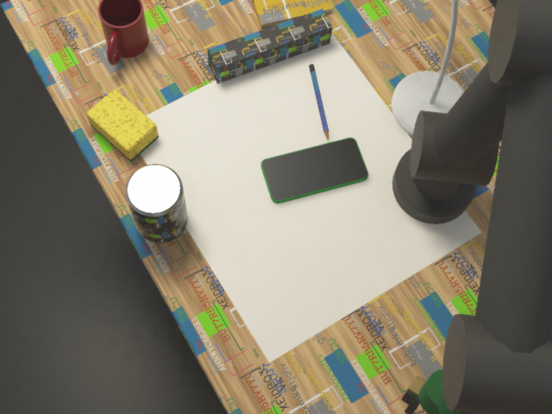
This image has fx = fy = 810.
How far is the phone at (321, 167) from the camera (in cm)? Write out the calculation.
Physical size ≈ 14.7 cm
Opposite edges: (265, 182), (362, 157)
Size in pixels = √((362 - 265)² + (182 - 157)²) = 100 px
Distance from the camera = focal length · physical size / size in pixels = 810 · 14.7 / 100 = 119.1 cm
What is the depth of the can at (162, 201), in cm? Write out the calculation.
Physical size ≈ 7.2 cm
Opposite edges: (131, 212), (184, 194)
Size in pixels = √((184 - 131)² + (212 - 194)²) = 56 px
Distance from the camera = focal length · physical size / size in pixels = 810 · 7.2 / 56 = 104.1 cm
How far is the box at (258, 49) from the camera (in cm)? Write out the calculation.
Physical size ≈ 19.3 cm
Opposite edges: (210, 67), (330, 24)
Size in pixels = √((330 - 210)² + (67 - 24)²) = 127 px
Distance from the camera = focal length · physical size / size in pixels = 810 · 19.3 / 127 = 123.1 cm
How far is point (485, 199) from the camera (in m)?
1.173
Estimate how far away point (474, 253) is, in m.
1.142
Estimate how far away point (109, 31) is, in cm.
117.9
